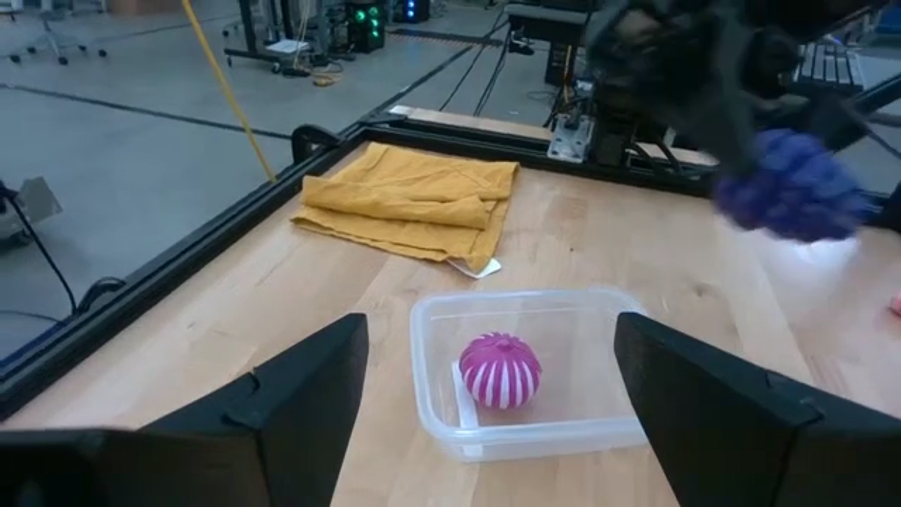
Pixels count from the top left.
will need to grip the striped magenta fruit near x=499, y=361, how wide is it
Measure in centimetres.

5.5 cm

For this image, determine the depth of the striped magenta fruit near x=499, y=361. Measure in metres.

0.306 m

